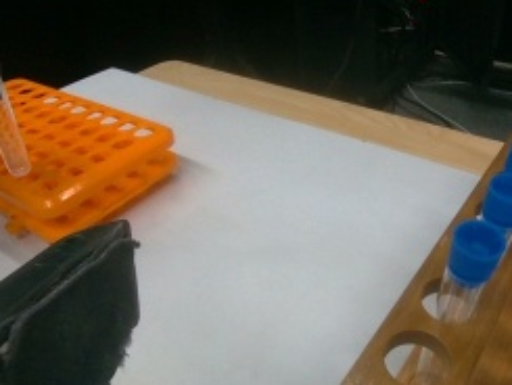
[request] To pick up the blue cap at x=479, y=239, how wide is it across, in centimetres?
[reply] roughly 1.4 cm
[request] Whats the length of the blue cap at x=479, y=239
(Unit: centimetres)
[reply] roughly 2.1 cm
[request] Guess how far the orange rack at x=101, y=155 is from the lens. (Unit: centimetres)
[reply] roughly 35.2 cm
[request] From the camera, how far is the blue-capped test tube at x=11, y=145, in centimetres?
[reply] roughly 28.3 cm
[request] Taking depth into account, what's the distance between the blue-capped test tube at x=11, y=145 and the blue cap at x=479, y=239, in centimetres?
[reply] roughly 28.3 cm
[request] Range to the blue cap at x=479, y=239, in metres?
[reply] roughly 0.147 m
